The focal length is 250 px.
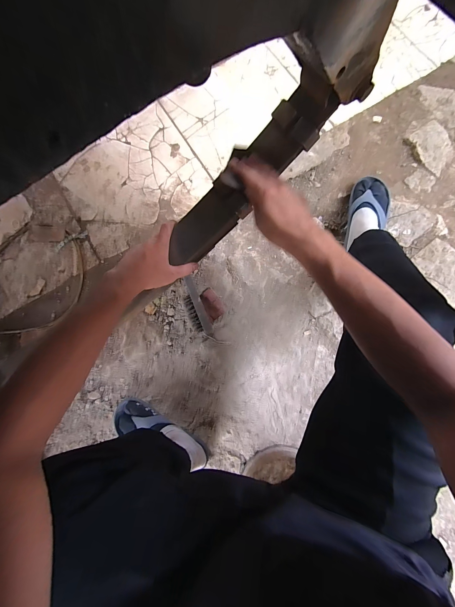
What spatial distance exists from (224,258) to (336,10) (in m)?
0.503

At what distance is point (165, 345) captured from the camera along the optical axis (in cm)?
65.5

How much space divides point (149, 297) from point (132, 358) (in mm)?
279

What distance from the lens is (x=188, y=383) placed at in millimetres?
645

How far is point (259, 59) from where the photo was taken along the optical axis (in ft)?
2.663

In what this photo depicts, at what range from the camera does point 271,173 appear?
353 millimetres

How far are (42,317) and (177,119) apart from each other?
72.0cm

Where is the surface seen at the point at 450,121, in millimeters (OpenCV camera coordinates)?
(662, -540, 732)

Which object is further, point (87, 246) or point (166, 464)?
point (87, 246)

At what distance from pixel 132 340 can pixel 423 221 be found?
0.881 m

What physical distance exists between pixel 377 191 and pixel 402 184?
0.130 m

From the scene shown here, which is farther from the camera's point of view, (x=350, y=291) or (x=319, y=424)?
(x=319, y=424)

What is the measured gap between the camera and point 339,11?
7.84 inches

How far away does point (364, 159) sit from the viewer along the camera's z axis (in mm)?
745

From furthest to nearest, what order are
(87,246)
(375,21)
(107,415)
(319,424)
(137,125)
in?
(137,125), (87,246), (107,415), (319,424), (375,21)

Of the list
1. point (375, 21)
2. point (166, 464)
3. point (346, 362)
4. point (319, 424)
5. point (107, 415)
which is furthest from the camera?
point (107, 415)

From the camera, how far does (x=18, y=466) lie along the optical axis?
0.186 meters

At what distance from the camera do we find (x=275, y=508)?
0.341m

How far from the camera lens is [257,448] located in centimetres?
62.7

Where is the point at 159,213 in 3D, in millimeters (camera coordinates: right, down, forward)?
(-202, -267, 727)

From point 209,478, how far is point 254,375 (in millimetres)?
330

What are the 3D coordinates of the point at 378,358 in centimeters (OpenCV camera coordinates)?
(17.6, 6.4, 28.6)

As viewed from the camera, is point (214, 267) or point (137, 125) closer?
point (214, 267)
